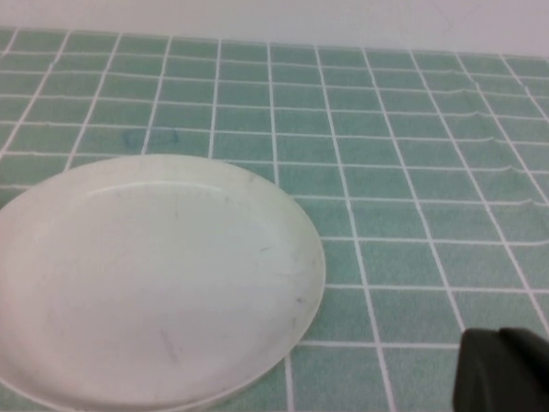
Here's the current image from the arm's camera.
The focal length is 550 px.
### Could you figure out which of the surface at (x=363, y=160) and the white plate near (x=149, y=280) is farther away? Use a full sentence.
Between the white plate near (x=149, y=280) and the surface at (x=363, y=160), the one that lies farther from the camera is the surface at (x=363, y=160).

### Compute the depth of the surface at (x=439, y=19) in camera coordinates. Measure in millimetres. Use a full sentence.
Looking through the camera, the surface at (x=439, y=19) is about 536 mm away.

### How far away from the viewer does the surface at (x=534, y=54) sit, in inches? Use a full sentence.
The surface at (x=534, y=54) lies at roughly 22 in from the camera.

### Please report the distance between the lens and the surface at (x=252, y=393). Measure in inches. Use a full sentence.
The z-distance from the camera to the surface at (x=252, y=393) is 10 in.

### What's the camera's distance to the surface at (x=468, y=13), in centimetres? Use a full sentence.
In this image, the depth of the surface at (x=468, y=13) is roughly 53 cm.

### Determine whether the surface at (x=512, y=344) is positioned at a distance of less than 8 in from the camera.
Yes.

